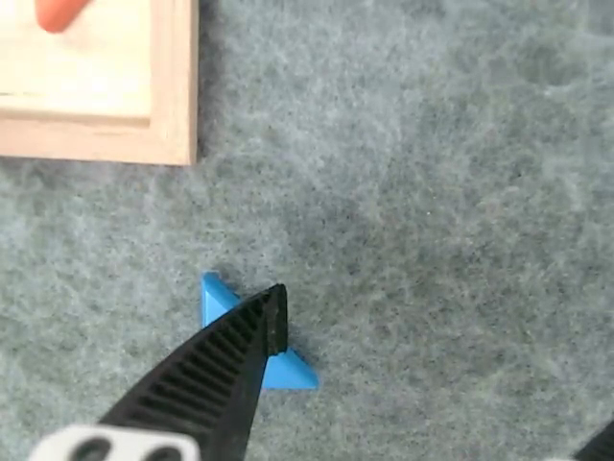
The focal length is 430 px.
Q1. Estimate the distance from the camera to the surface at [208, 157]. Reply in plain English.
A1. 133 mm from the camera.

Q2. Now find how far the surface at [106, 371] is from the surface at [528, 352]. Reply in plain English.
A2. Approximately 141 mm.

Q3. Check whether the distance from the camera to the surface at [528, 352] is below 250 mm.
A3. Yes.

Q4. Is the surface at [544, 43] less than 210 mm out from the lens?
A4. Yes.

